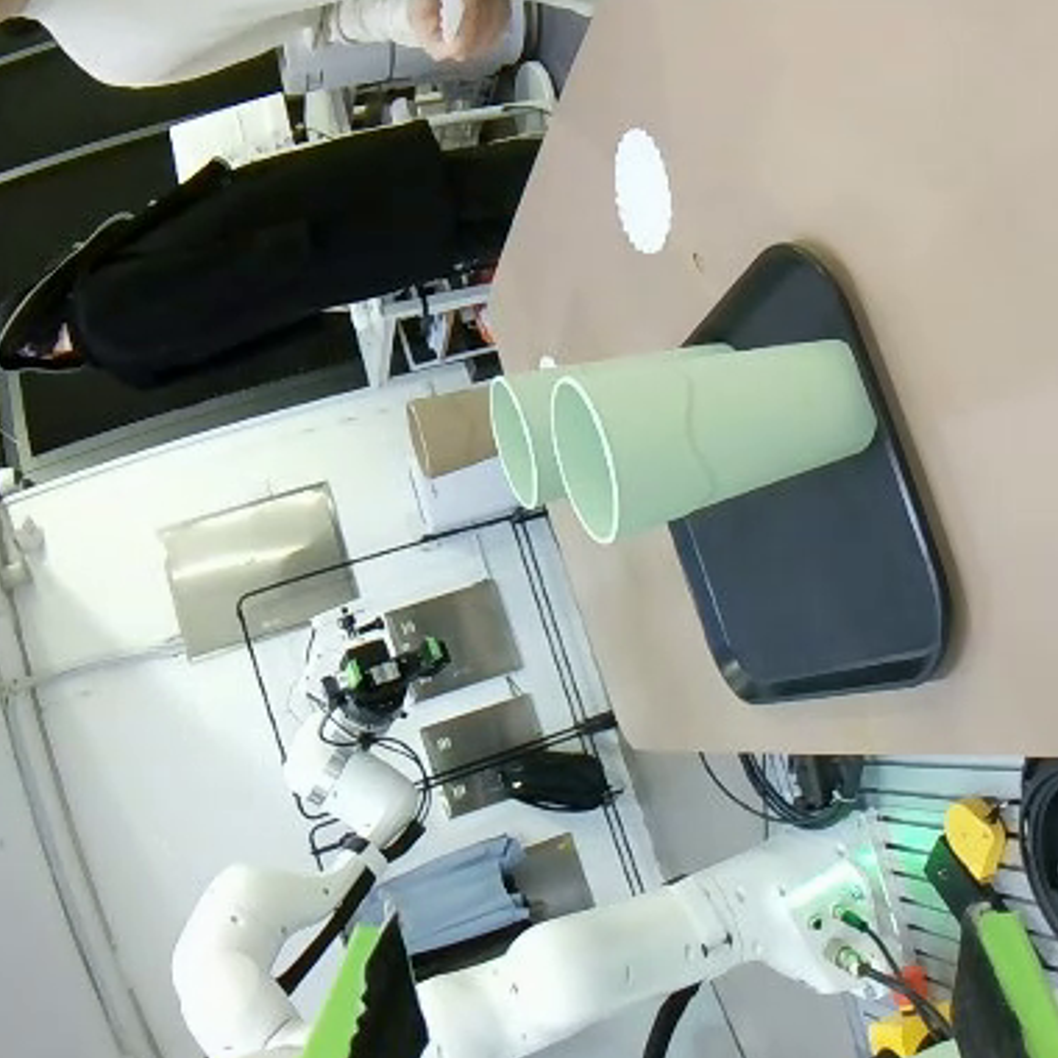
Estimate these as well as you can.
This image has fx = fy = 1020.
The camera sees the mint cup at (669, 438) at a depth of 474 mm.
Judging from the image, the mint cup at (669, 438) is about 168 mm long.
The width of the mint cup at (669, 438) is 72 mm.
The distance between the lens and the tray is 650 mm.
